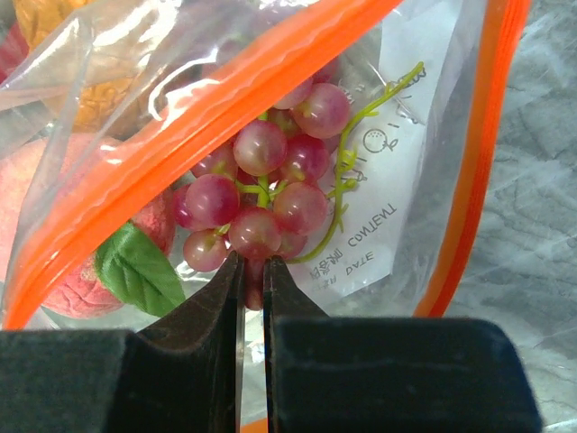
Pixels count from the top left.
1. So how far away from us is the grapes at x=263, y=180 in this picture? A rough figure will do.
It's 14 cm away.
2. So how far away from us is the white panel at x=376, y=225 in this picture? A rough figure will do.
It's 16 cm away.
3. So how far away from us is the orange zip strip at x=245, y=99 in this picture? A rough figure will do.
It's 12 cm away.
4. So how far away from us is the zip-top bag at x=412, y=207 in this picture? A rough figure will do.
It's 15 cm away.
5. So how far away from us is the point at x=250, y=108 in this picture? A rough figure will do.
It's 12 cm away.
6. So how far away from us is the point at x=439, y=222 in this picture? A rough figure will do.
It's 15 cm away.
